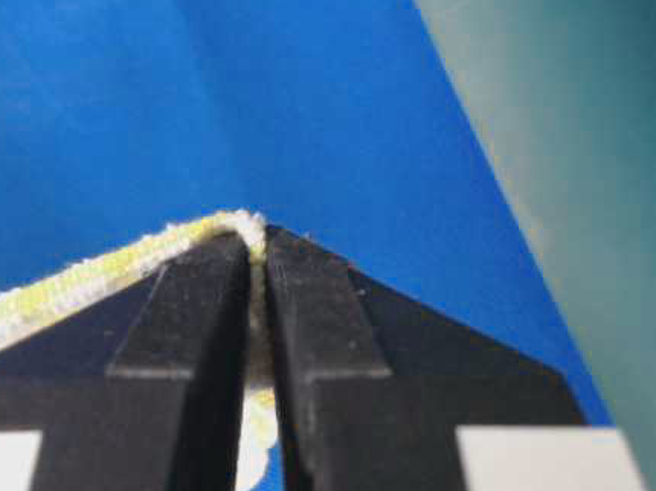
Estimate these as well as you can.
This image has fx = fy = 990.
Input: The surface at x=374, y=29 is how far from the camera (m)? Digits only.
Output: 0.320
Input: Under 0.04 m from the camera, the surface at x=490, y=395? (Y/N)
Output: N.
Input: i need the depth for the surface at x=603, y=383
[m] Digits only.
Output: 0.299
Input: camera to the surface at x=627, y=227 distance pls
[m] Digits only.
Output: 0.315
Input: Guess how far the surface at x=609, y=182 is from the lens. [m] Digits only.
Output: 0.318
